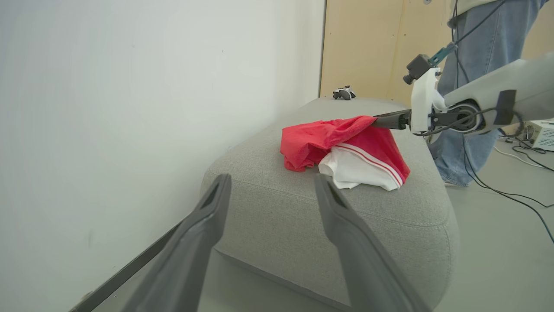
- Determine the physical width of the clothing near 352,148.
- around 135 mm
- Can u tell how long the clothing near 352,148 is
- around 241 mm
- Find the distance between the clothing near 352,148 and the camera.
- around 410 mm
